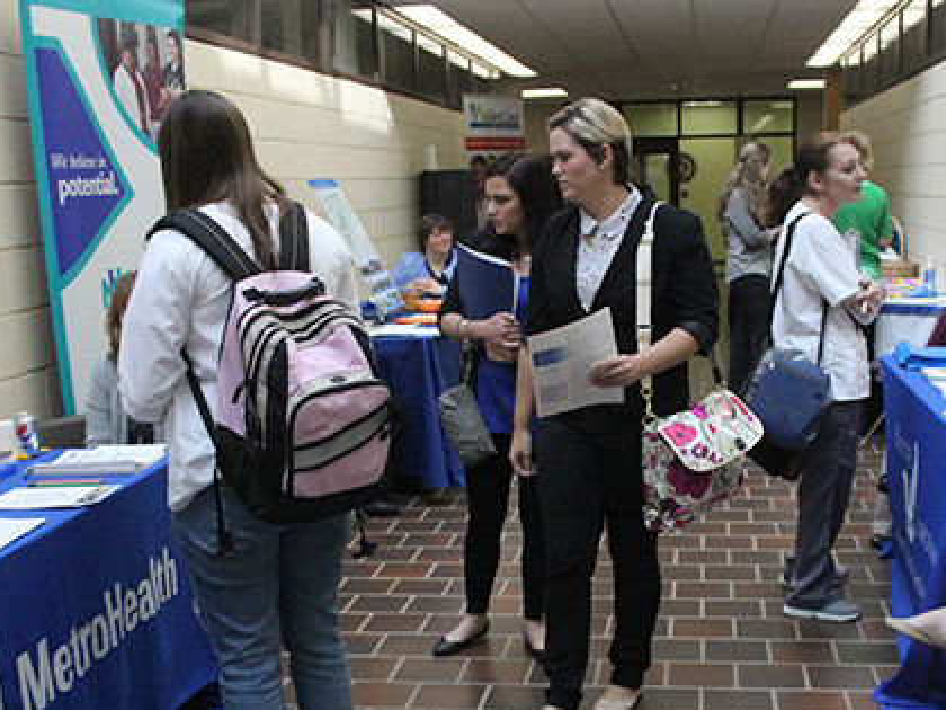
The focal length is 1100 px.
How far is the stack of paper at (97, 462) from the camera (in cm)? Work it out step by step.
Endpoints: (30, 466), (165, 457)
Actual size ≈ 35.1 cm
Size in the image = √((165 − 30)² + (466 − 457)²) = 135 px
Depth = focal length × actual size ÷ size in the image = 1100 × 35.1 ÷ 135 = 286.0 cm
